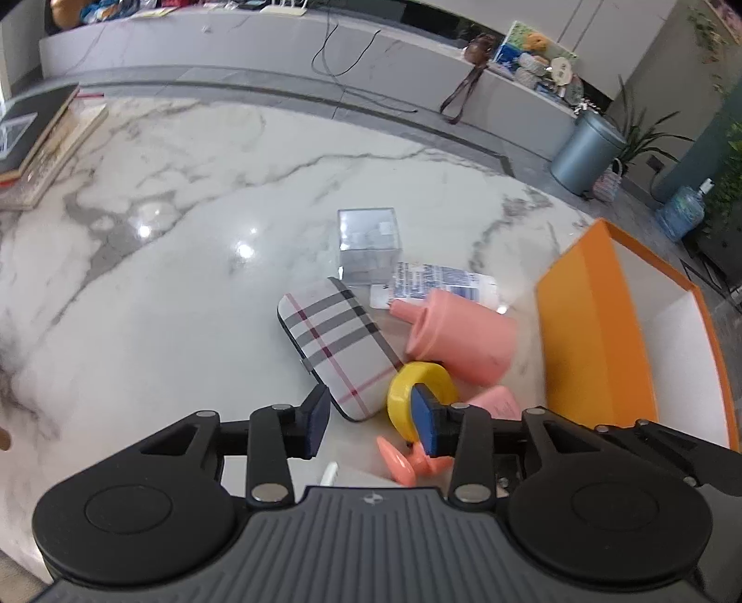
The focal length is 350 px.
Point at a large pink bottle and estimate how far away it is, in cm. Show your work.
Position in the image: (464, 339)
Edges: (439, 362), (466, 299)
Size in pixels = √((466 − 439)² + (362 − 299)²) = 69 px
Physical size ≈ 5.0 cm
Distance = focal length × physical size / size in pixels = 350 × 5.0 / 69 = 25.4 cm
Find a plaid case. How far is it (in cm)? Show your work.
Position in the image: (334, 343)
Edges: (303, 292), (384, 407)
Size in pixels = √((384 − 303)² + (407 − 292)²) = 141 px
Physical size ≈ 10.1 cm
Distance = focal length × physical size / size in pixels = 350 × 10.1 / 141 = 25.1 cm
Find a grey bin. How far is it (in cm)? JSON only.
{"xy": [587, 153], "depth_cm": 129.0}
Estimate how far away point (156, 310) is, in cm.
23.4
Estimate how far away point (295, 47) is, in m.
1.195
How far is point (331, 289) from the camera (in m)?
0.262
